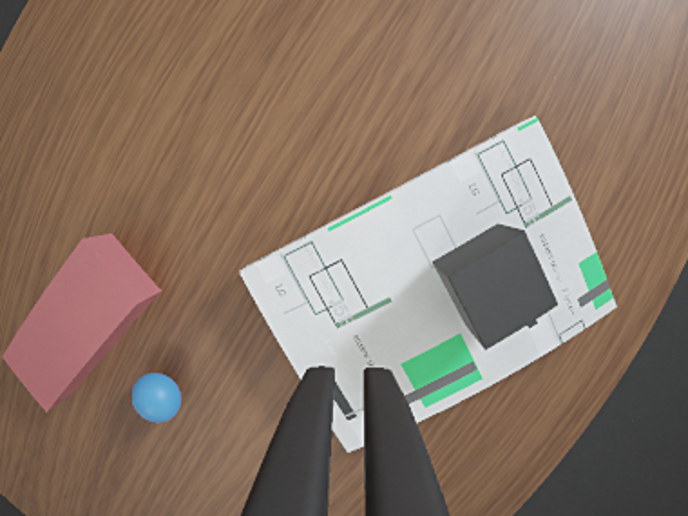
[INFO] farther object (the block at (x=496, y=283) | the surface at (x=47, y=234)): the surface at (x=47, y=234)
[INFO] camera depth of the ball at (x=156, y=397): 24.0 centimetres
[INFO] distance camera to the surface at (x=531, y=209): 22.3 centimetres
[INFO] the book at (x=399, y=294) range from camera: 23.2 centimetres
[INFO] measured distance the book at (x=399, y=294) to the surface at (x=47, y=234): 23.9 centimetres
[INFO] the surface at (x=658, y=243) z distance from camera: 24.5 centimetres
[INFO] the surface at (x=420, y=172) distance from viewpoint: 24.3 centimetres
[INFO] the surface at (x=152, y=125) depth: 24.3 centimetres
